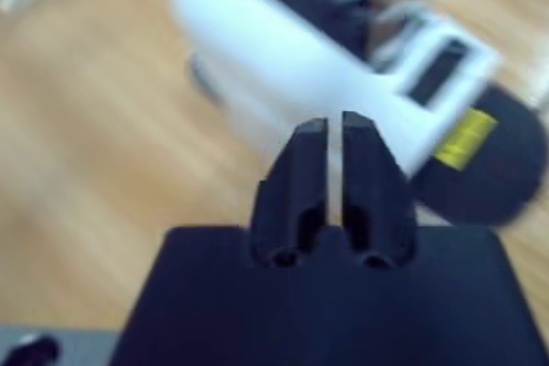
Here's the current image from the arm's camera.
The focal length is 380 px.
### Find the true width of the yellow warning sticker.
around 1.9 centimeters

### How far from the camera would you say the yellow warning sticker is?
around 25.0 centimeters

